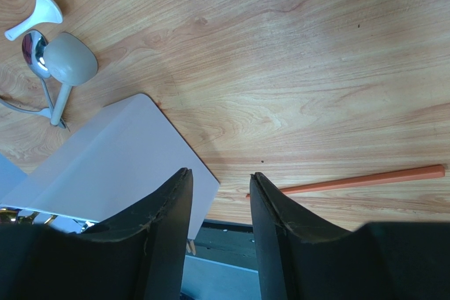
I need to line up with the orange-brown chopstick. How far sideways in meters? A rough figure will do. right: 0.15 m
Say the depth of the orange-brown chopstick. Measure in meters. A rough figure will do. 0.19 m
